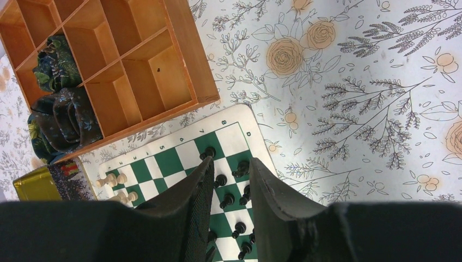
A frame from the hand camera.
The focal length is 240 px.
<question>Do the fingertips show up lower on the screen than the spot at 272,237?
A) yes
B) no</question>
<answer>B) no</answer>
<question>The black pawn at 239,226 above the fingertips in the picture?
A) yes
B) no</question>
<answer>B) no</answer>
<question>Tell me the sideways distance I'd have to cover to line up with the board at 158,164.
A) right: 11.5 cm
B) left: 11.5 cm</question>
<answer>B) left: 11.5 cm</answer>
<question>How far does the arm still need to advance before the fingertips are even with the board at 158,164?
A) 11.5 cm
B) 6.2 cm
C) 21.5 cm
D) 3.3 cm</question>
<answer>A) 11.5 cm</answer>
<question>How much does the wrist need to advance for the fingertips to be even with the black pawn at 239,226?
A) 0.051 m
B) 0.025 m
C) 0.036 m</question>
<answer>B) 0.025 m</answer>
